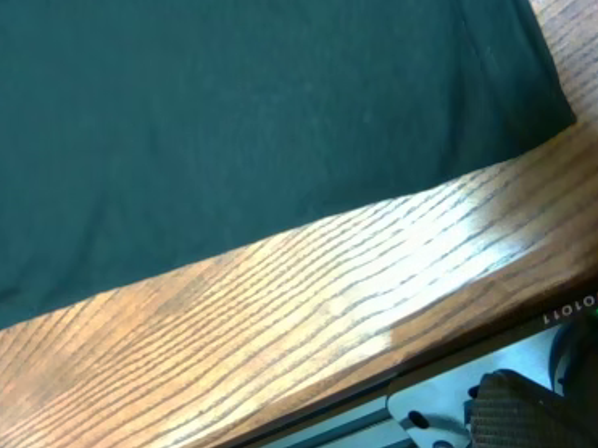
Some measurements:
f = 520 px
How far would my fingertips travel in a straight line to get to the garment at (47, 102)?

0.226 m.

